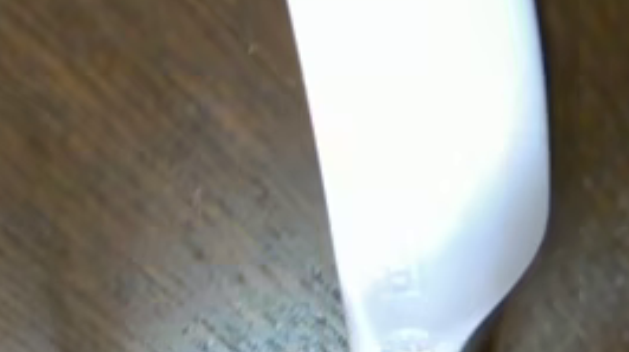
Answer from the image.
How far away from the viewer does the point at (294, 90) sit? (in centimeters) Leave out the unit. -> 7.6
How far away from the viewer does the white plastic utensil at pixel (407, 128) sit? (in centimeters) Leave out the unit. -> 7.6
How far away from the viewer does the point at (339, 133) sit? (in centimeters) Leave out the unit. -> 7.7
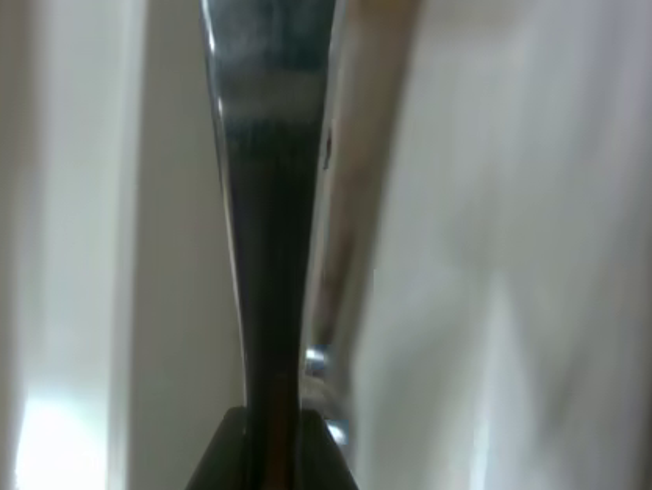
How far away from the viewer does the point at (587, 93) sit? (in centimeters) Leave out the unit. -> 14.3
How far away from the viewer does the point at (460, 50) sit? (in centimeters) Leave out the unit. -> 14.7
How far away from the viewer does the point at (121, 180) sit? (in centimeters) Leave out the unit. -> 15.9
